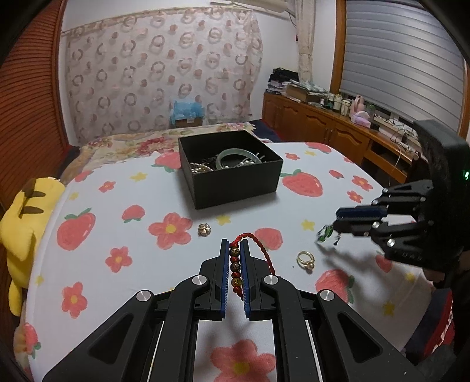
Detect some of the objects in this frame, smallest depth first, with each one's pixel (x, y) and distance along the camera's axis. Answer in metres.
gold ring: [309, 265], 0.179 m
black box: [216, 187], 0.227 m
wooden cabinet: [352, 144], 1.128 m
wooden cabinet: [314, 127], 1.474 m
cardboard box: [302, 94], 1.478 m
wooden cabinet: [288, 119], 1.775 m
cardboard box: [197, 121], 1.802 m
blue plastic bag: [181, 110], 1.809 m
wooden cabinet: [270, 110], 2.055 m

